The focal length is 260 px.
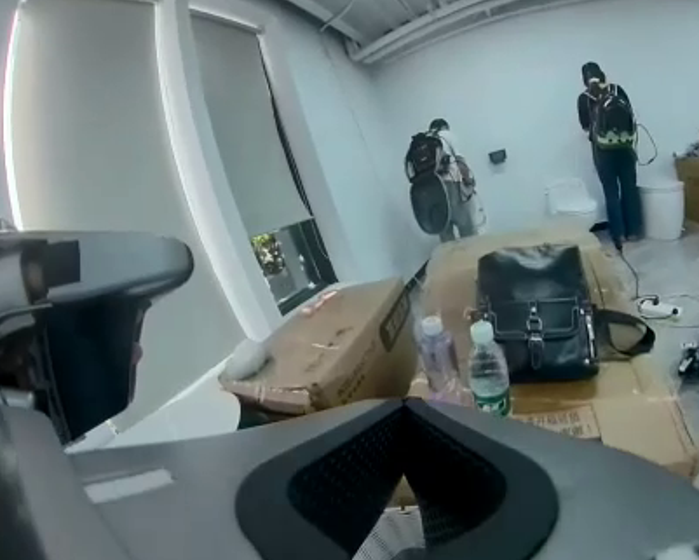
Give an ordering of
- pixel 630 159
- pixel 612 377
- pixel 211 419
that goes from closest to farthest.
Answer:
pixel 612 377 < pixel 211 419 < pixel 630 159

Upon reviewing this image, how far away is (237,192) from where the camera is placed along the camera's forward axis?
4.929 ft

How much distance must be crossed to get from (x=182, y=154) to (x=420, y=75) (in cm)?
244.3

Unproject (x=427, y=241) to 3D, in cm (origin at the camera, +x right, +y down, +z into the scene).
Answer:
(90.5, -45.2, 295.3)

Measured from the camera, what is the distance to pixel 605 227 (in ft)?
5.901

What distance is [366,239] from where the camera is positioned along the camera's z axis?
2049mm

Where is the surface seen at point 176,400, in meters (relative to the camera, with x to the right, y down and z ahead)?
(-0.777, 0.520, 1.054)

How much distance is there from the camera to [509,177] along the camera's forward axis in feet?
7.189

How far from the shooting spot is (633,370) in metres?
0.310

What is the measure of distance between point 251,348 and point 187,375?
54.5cm

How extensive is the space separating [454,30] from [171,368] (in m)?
3.437

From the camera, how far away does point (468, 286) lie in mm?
640

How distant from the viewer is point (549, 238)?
603 millimetres

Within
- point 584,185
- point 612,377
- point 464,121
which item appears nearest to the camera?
point 612,377

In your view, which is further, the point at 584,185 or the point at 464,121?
the point at 464,121

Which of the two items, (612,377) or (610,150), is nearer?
(612,377)

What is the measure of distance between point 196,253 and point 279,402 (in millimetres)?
912

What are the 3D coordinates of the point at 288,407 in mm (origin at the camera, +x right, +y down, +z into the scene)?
(-166, 325, 655)

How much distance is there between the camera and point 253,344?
2.871ft

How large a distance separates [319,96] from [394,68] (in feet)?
4.250

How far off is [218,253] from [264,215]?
0.476m

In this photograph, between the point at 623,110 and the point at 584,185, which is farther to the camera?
the point at 584,185

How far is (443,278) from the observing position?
0.710 metres
